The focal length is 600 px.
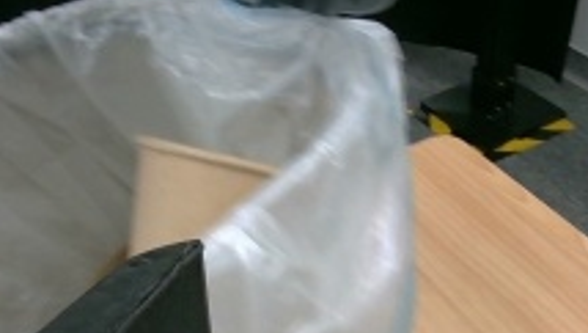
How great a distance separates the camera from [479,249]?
1.556 feet

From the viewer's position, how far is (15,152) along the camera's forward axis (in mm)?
315

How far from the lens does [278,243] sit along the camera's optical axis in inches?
7.11

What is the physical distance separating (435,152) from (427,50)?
1.413 meters

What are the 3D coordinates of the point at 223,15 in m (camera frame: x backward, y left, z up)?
(-0.290, 0.030, 0.068)

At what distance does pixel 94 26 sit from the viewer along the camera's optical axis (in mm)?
318

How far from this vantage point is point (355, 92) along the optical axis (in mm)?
227

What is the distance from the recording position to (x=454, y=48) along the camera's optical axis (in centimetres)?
173.4

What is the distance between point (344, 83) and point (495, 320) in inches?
10.30

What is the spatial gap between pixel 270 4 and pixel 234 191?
97 millimetres

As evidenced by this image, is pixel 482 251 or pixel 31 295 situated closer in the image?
pixel 31 295

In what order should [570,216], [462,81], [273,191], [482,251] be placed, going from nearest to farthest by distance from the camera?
[273,191] < [482,251] < [570,216] < [462,81]

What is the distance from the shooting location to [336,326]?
0.186 m

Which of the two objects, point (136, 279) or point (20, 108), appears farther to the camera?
point (20, 108)

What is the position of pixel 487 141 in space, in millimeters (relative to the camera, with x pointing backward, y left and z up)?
(-1567, -522, 69)

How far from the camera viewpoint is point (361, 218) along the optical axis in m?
0.205

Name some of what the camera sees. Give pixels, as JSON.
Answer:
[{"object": "clear plastic bag", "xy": [331, 177]}]

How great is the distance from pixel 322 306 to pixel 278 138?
4.57 inches
